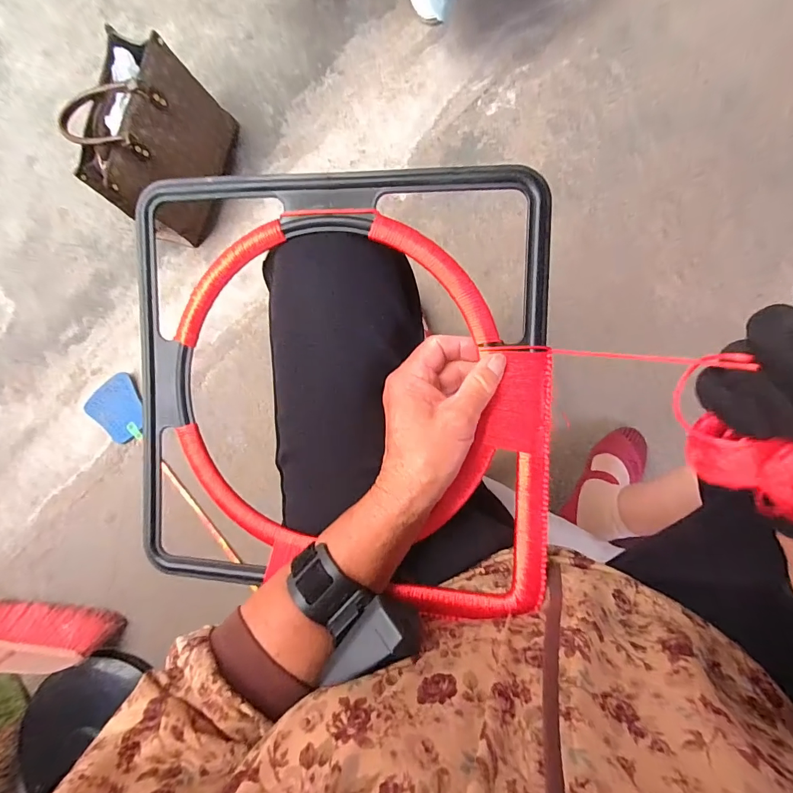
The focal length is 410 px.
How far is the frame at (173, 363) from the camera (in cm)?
31.7
